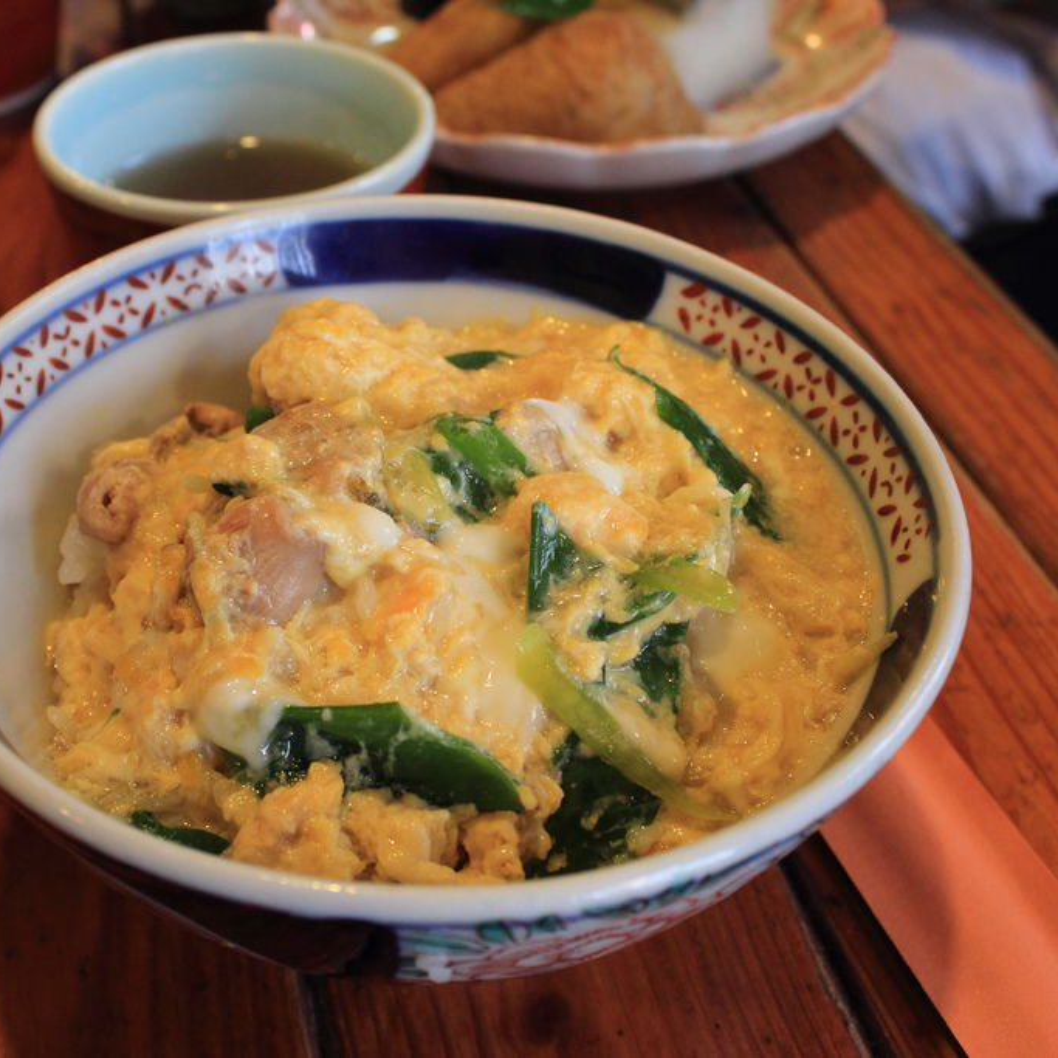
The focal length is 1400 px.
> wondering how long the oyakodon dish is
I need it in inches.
Roughly 5in at its longest.
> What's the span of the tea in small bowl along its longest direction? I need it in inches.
It measures roughly 4in.
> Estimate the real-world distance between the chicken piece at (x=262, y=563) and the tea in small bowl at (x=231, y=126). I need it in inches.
Somewhere around 7in.
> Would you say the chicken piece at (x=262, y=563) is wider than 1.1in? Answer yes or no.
no
